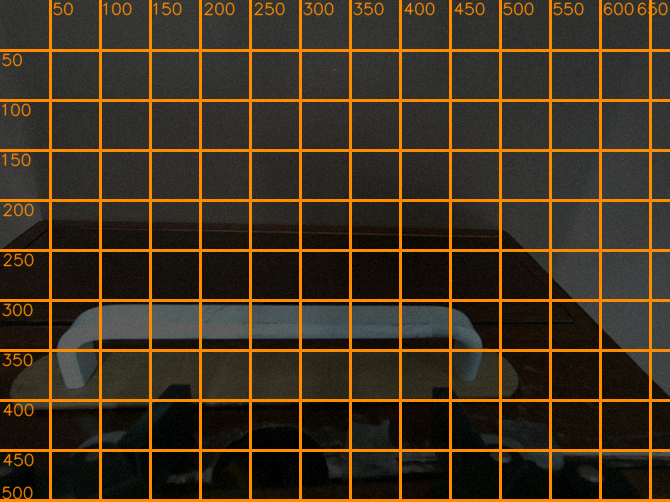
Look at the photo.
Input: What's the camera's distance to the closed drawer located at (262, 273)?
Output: 9.8 inches
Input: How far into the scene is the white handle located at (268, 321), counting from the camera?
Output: 5.9 inches
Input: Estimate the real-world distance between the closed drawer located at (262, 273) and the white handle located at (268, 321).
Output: 4.0 inches
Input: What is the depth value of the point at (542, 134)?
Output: 11.4 inches
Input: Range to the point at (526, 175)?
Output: 12.0 inches
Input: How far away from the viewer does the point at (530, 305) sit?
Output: 9.4 inches
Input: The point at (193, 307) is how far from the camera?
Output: 6.1 inches
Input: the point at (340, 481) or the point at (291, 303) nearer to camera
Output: the point at (340, 481)
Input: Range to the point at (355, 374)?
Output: 6.8 inches
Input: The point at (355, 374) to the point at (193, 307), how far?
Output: 2.8 inches
